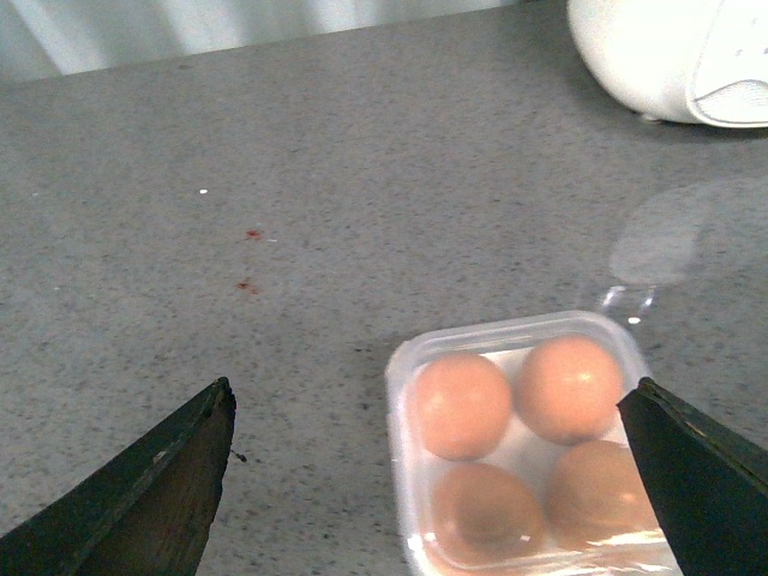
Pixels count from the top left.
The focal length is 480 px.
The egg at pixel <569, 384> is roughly 3.9 centimeters across.
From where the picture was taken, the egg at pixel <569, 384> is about 17.8 centimeters away.
